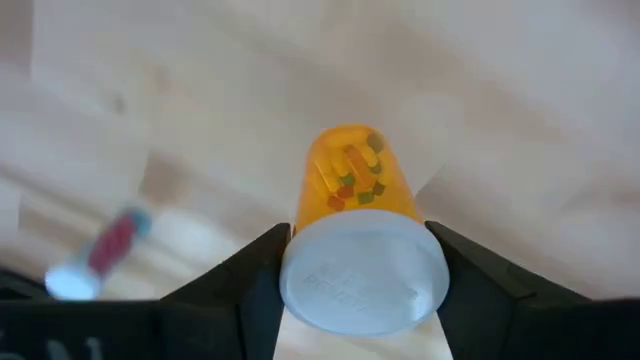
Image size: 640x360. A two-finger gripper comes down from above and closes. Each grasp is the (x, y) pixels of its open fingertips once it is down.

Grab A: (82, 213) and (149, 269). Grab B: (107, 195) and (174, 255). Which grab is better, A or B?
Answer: A

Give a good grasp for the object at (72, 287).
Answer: [[72, 223], [140, 270]]

